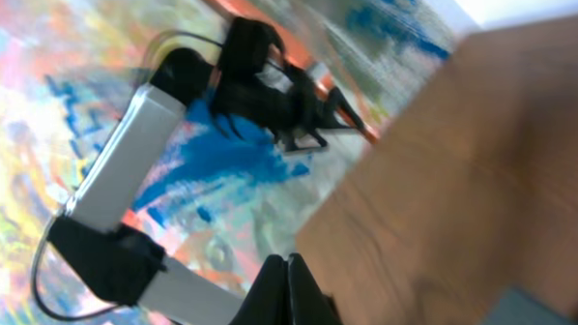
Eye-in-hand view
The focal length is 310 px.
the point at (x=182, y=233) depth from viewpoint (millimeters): 1011
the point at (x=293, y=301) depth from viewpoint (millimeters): 69
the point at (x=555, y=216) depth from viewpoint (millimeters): 397
